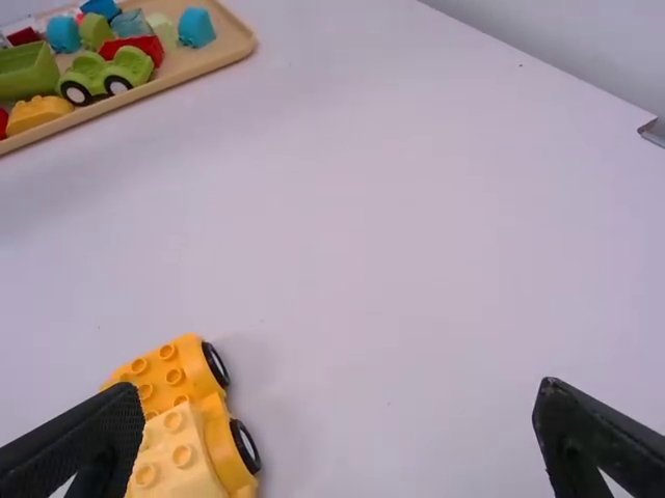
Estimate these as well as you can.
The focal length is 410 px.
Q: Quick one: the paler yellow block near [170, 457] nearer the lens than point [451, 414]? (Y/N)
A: Y
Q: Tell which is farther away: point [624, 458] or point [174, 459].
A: Point [174, 459] is more distant.
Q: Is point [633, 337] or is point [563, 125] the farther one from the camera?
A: Point [563, 125] is the farther one.
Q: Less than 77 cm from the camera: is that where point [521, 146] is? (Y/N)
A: Y
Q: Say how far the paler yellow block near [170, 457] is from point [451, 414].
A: About 13.4 cm, straight-line.
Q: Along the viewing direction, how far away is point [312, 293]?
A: The camera is 26.0 cm from point [312, 293].
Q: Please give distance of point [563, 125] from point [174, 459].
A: About 35.6 cm, straight-line.
